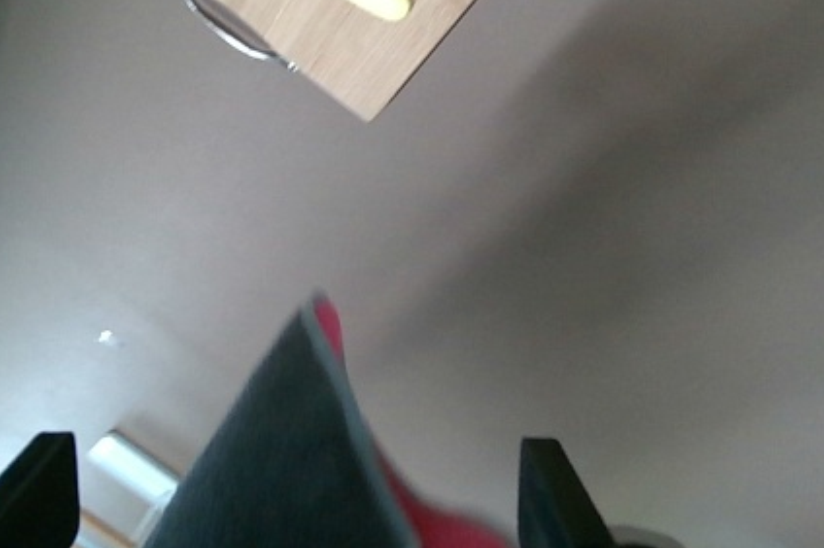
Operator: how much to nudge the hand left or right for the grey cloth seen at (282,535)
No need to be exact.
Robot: Left by 10 millimetres.
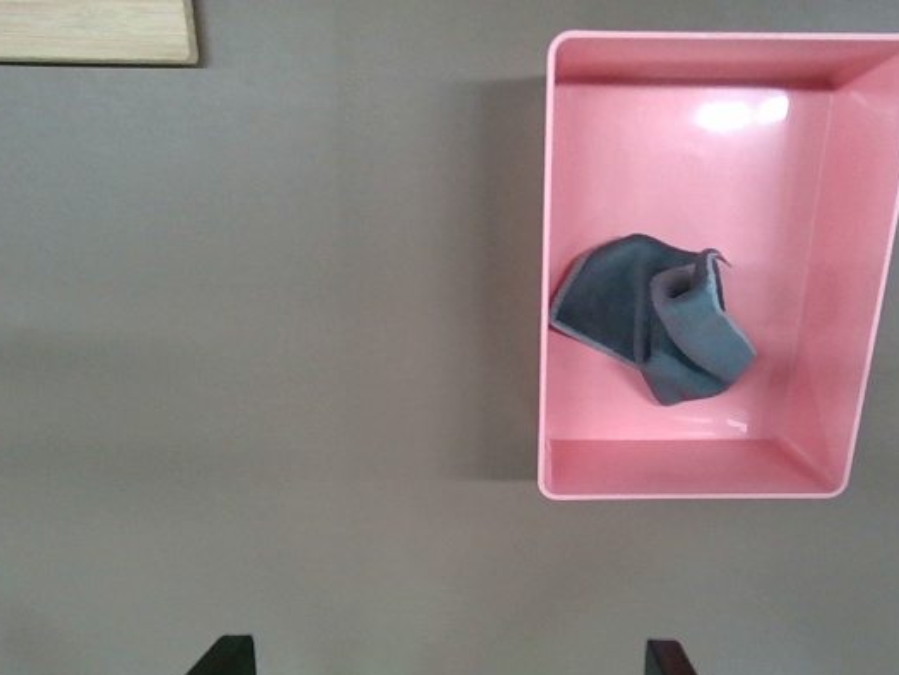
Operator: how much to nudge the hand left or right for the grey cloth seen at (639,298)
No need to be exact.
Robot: Right by 128 millimetres.
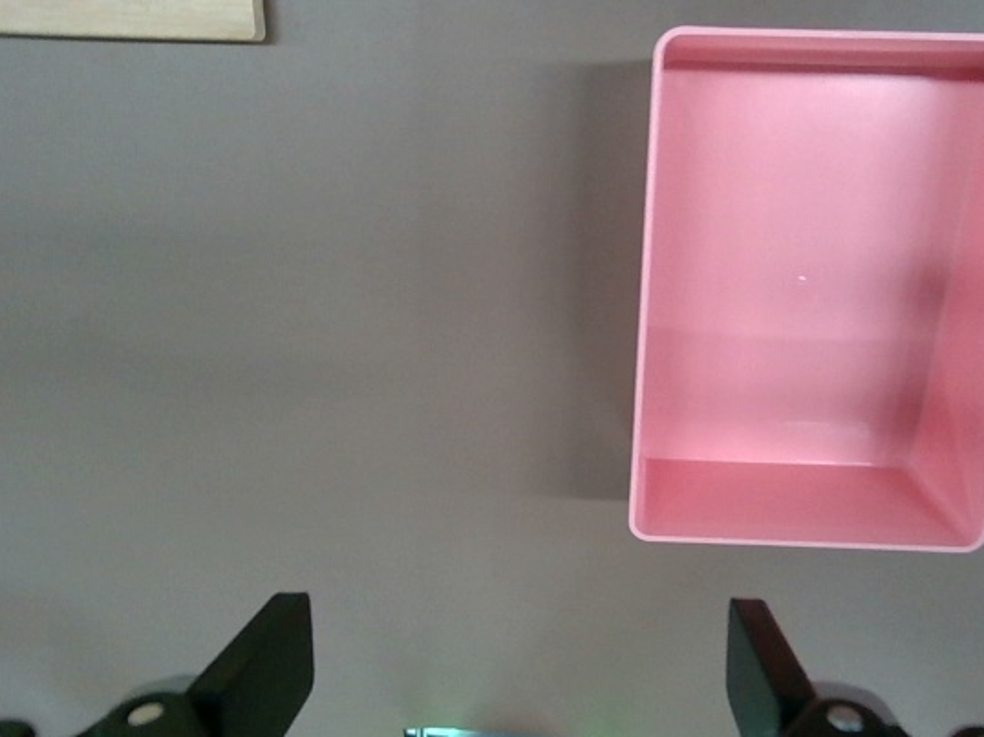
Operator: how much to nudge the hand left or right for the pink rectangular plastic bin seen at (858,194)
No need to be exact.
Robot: Right by 214 millimetres.
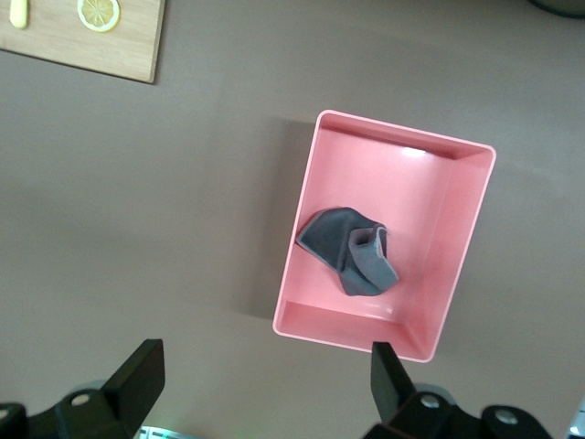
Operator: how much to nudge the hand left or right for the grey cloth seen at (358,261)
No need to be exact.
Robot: Right by 107 millimetres.
